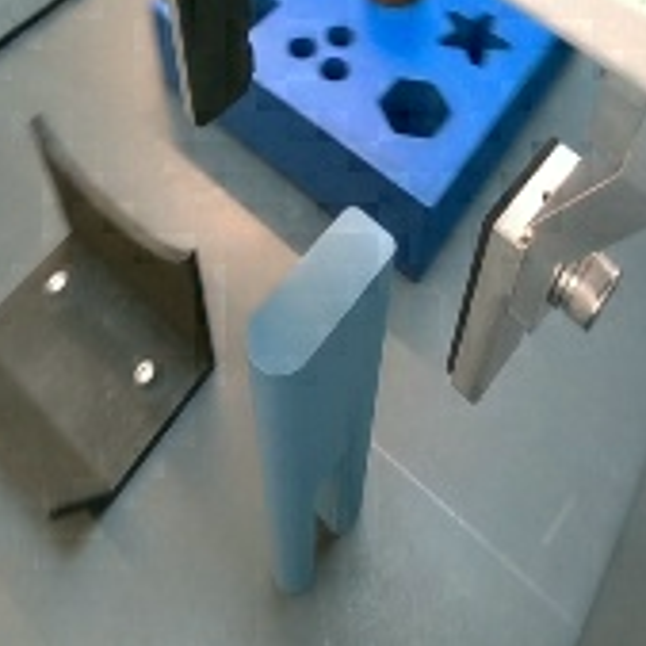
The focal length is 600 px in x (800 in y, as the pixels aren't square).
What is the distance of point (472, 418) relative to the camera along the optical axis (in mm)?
326

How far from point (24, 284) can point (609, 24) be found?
348mm

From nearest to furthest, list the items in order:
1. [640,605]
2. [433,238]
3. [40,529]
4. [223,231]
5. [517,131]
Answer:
[640,605] → [40,529] → [433,238] → [223,231] → [517,131]

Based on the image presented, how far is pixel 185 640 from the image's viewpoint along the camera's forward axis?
0.893 feet

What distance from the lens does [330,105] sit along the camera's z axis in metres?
0.359

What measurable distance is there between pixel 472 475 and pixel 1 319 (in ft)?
0.893

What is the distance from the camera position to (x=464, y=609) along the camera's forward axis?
28.1cm

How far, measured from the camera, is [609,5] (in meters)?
0.076

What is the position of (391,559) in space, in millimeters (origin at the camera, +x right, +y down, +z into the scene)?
(33, 87, 291)

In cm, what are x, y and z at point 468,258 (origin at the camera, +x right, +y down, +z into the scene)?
(9.0, -3.0, 37.5)

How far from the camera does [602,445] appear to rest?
0.320m

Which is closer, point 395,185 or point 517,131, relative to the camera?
point 395,185

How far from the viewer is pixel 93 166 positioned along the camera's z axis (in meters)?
0.405

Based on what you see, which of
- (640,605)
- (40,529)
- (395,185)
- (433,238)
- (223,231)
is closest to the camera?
(640,605)

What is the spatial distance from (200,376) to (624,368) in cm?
23.9

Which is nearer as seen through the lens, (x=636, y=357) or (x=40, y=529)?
(x=40, y=529)

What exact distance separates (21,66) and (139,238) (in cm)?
23.6

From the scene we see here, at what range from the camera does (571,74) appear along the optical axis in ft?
1.497

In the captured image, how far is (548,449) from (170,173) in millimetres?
271

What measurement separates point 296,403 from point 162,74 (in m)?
0.338

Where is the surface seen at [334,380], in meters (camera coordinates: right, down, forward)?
(0.003, 0.013, 0.186)

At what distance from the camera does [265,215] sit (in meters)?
0.388

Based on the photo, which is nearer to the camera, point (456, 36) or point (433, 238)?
point (433, 238)
